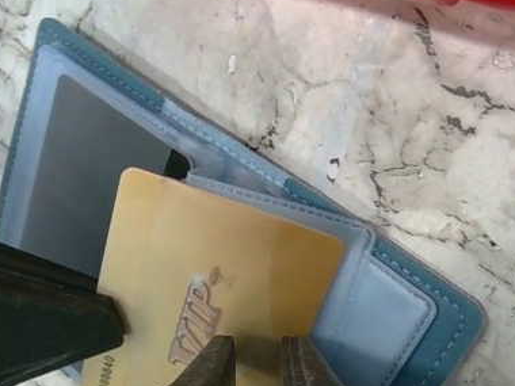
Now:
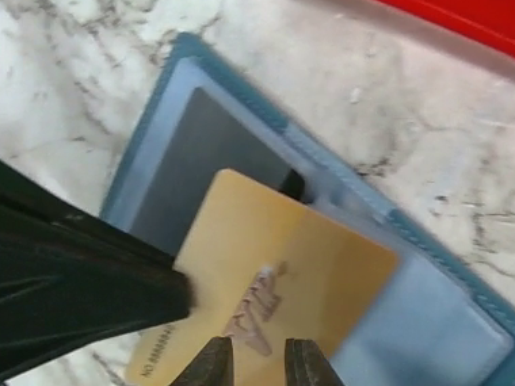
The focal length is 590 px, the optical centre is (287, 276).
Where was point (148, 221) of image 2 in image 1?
[48, 238]
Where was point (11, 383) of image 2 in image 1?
out of view
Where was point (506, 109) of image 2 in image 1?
[382, 48]
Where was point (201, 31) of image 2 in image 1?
[77, 25]
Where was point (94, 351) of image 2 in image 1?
[36, 383]
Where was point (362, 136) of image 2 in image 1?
[246, 107]
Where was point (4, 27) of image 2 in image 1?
out of view
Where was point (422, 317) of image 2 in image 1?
[333, 296]
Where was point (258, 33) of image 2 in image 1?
[130, 16]
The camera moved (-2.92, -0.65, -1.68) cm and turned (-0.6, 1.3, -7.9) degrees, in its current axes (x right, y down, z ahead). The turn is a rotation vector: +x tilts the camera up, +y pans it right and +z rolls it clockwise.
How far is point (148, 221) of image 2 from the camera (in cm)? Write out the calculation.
Same point in image 1: (48, 238)
Lens distortion: small
With the camera's turn undone = (48, 238) rotated by (0.6, -1.3, 7.9) degrees = (40, 198)
Shift in x = 40 - 148 = -108 px
Pixels from centre = 40 - 287 = -247 px
Depth = (focal length * move right - pixels from centre * move ahead) / shift = (590 * (-2.92) - (-247) * (-1.68)) / (-108) = (-1722.8 - 414.96) / (-108) = -2137.76 / (-108) = 19.8 cm
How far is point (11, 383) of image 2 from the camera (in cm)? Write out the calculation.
Same point in image 1: out of view, so can't triangulate
Depth: about 30.4 cm
